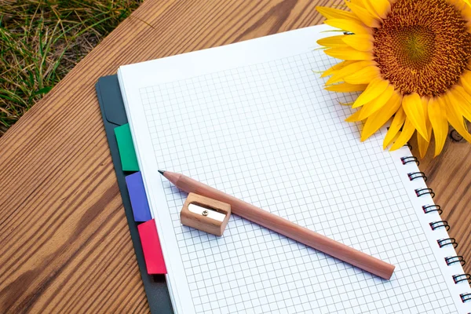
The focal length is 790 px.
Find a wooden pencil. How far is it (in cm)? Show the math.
Location: (286, 227)
Opposite edges: (158, 170), (392, 274)
Size in the image = √((392 − 158)² + (274 − 170)²) = 256 px
Physical size ≈ 12.9 cm
Distance = focal length × physical size / size in the image = 790 × 12.9 / 256 = 39.8 cm
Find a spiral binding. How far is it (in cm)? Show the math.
Location: (438, 225)
Opposite edges: (405, 145), (469, 313)
Size in the image = √((469 − 405)² + (313 − 145)²) = 180 px
Physical size ≈ 9.2 cm
Distance = focal length × physical size / size in the image = 790 × 9.2 / 180 = 40.4 cm
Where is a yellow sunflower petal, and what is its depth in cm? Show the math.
Location: (429, 125)
Opposite edges: (422, 157), (427, 99)
Size in the image = √((427 − 422)² + (157 − 99)²) = 58 px
Physical size ≈ 3.1 cm
Distance = focal length × physical size / size in the image = 790 × 3.1 / 58 = 42.2 cm
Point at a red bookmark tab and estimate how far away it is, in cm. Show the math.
Location: (151, 248)
Opposite edges: (146, 221), (158, 273)
Size in the image = √((158 − 146)² + (273 − 221)²) = 53 px
Physical size ≈ 2.7 cm
Distance = focal length × physical size / size in the image = 790 × 2.7 / 53 = 40.2 cm
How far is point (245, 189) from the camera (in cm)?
40.9
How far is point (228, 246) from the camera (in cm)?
39.6
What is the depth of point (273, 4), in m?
0.47
